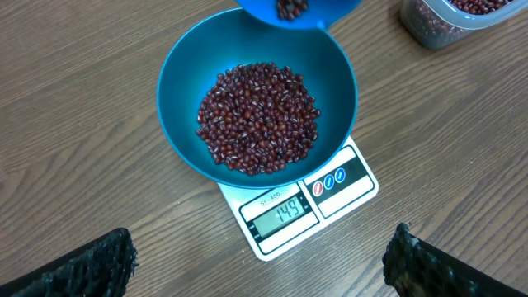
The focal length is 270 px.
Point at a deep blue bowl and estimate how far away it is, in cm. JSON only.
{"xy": [232, 40], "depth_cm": 27.3}
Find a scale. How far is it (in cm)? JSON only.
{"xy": [281, 214], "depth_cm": 28.0}
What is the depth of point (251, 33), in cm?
27.0
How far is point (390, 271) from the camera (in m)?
0.097
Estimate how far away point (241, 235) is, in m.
0.288
